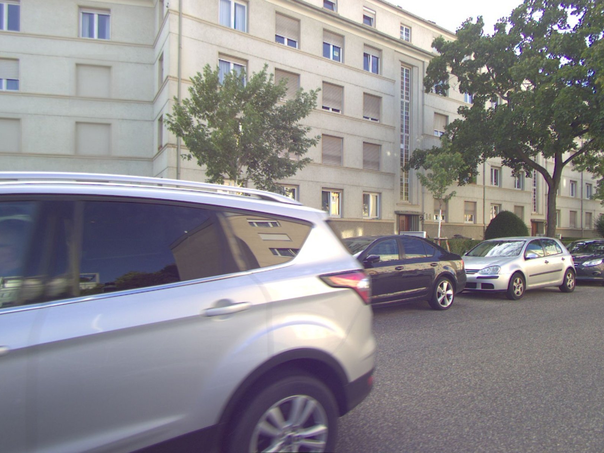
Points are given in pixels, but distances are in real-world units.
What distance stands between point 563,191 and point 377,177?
84.9ft

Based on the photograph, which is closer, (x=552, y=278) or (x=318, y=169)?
(x=552, y=278)

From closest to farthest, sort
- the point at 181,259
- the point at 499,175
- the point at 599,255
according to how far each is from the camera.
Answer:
the point at 181,259 < the point at 599,255 < the point at 499,175

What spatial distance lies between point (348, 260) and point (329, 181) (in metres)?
20.0

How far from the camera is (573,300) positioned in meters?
8.04

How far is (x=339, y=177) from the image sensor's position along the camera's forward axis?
2248 centimetres

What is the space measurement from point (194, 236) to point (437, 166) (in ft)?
47.9

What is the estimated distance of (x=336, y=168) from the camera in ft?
73.4

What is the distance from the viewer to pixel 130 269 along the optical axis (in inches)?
110

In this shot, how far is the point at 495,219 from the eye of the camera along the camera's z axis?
23.7 m

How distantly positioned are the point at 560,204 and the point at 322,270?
44070 mm

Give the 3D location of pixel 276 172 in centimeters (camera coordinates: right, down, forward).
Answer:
(-75, -150, 1079)

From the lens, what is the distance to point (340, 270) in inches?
90.9

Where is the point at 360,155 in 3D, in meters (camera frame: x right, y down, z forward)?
(3.71, -4.34, 23.63)

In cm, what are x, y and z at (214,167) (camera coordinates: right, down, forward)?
(-236, -153, 1003)

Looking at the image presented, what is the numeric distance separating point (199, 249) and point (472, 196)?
103 ft

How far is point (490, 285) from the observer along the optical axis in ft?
28.3

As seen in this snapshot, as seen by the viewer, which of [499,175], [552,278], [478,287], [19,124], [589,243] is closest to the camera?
[478,287]

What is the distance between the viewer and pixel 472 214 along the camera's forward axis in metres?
30.0

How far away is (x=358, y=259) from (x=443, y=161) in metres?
14.3

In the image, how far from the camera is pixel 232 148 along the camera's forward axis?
9.67m

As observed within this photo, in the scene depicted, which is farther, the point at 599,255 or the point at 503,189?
the point at 503,189

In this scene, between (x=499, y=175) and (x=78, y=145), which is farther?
(x=499, y=175)
